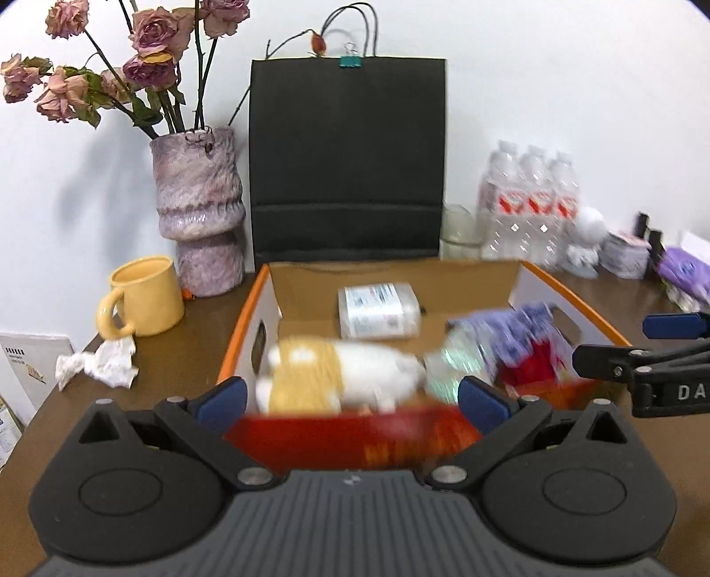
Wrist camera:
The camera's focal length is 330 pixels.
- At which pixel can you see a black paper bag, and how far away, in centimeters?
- (346, 164), 39 cm
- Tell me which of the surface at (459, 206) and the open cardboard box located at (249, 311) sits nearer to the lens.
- The open cardboard box located at (249, 311).
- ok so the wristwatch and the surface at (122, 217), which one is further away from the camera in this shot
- This photo doesn't show any wristwatch.
